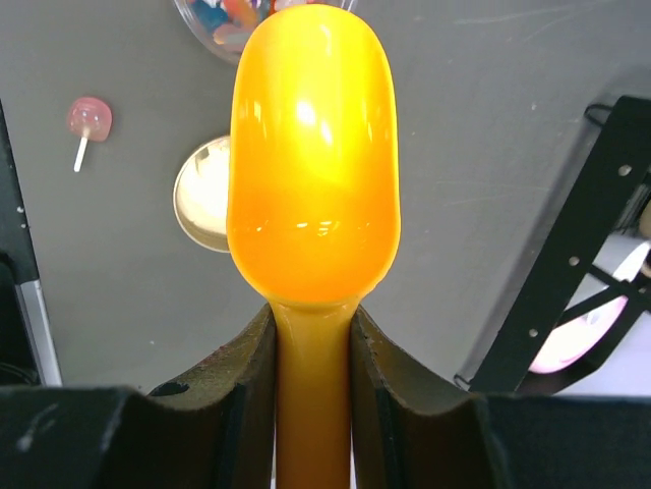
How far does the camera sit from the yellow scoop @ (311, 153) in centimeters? 11.2
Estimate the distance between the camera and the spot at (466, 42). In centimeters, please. 28.2
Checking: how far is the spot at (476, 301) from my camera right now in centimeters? 46.8
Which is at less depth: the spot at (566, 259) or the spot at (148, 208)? spot at (148, 208)
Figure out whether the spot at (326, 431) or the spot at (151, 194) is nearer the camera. spot at (326, 431)
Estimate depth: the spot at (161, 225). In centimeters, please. 26.3
